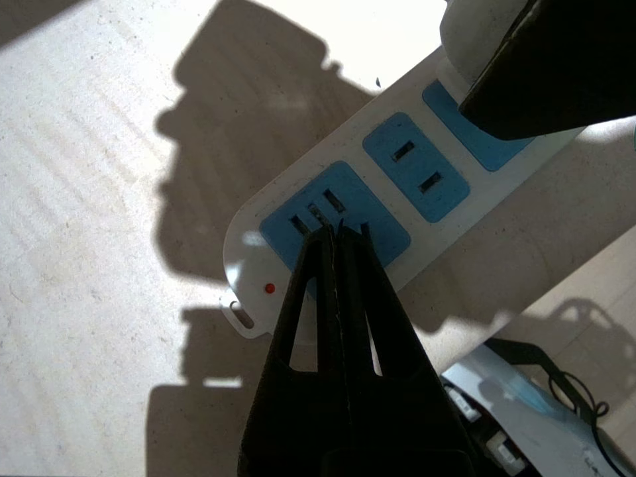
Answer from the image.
Check which of the spot at pixel [185, 235] and the power strip at [377, 171] is farther from the camera.
the spot at pixel [185, 235]
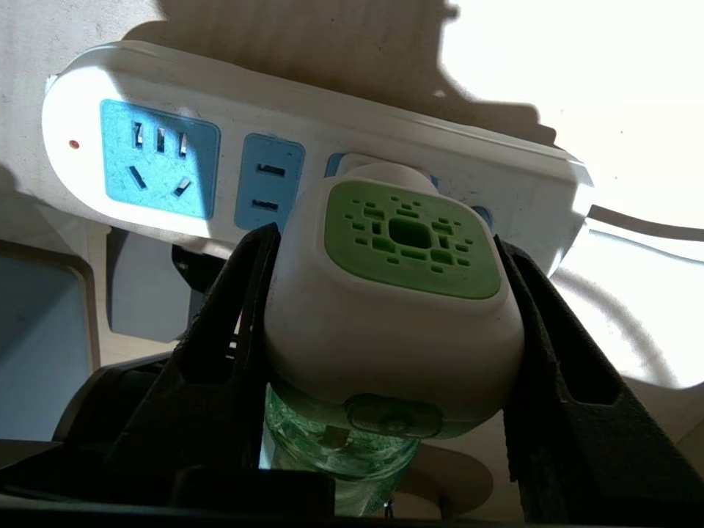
Check which of the spot at pixel [501, 64] and the white power strip at [165, 158] is farther from the camera.
the spot at pixel [501, 64]
